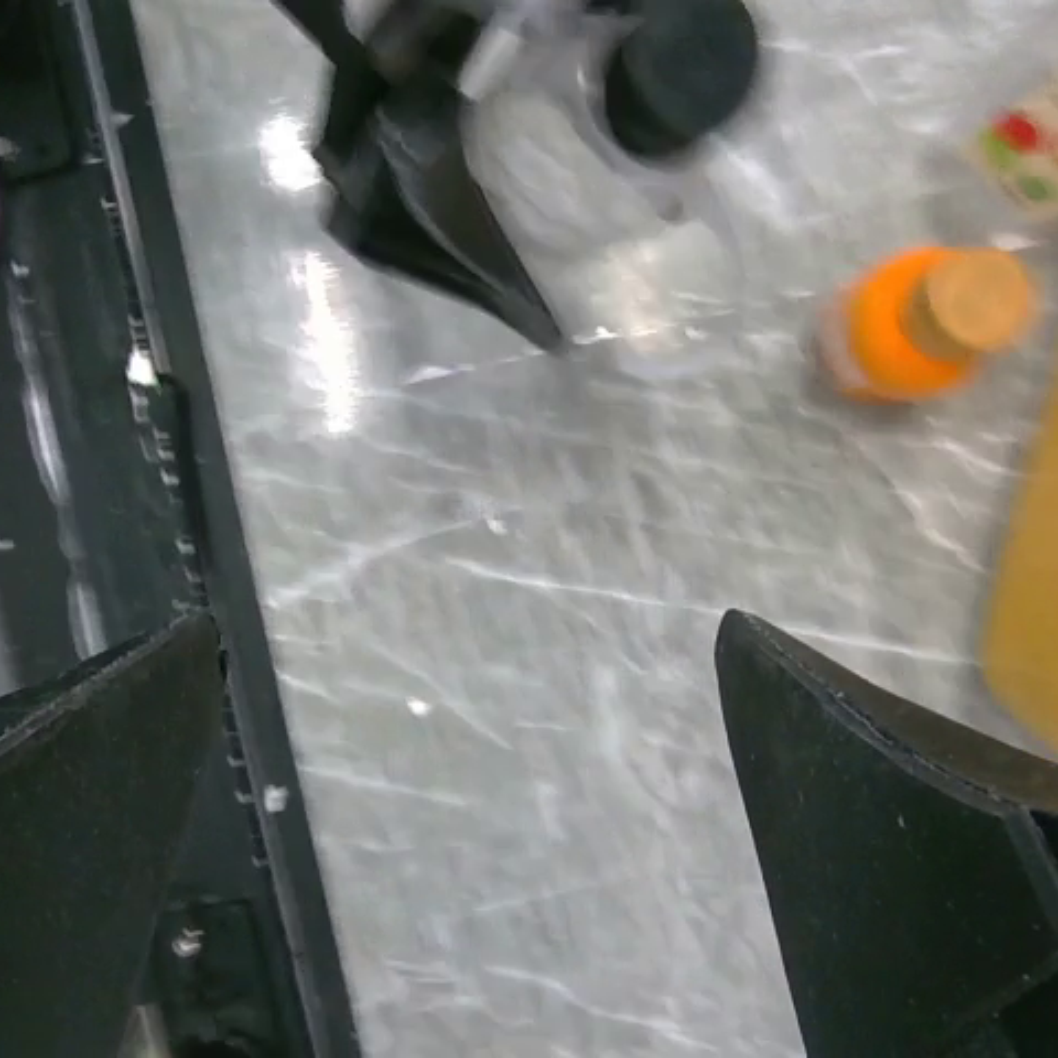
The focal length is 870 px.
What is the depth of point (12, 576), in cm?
47.8
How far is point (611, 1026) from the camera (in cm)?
47.1
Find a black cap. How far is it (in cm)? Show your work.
Location: (684, 67)
Edge pixels: (605, 79), (752, 79)
Size in the image = 752 - 605 = 147 px
Actual size: about 2.9 cm
Depth = focal length * actual size / size in the image = 870 * 2.9 / 147 = 17.2 cm
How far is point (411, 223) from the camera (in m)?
0.238
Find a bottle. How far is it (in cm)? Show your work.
Location: (913, 329)
Edge pixels: (886, 262), (965, 379)
Size in the image = sqrt((965 - 886)^2 + (379 - 262)^2) = 141 px
Actual size: about 5.9 cm
Depth = focal length * actual size / size in the image = 870 * 5.9 / 141 = 36.4 cm
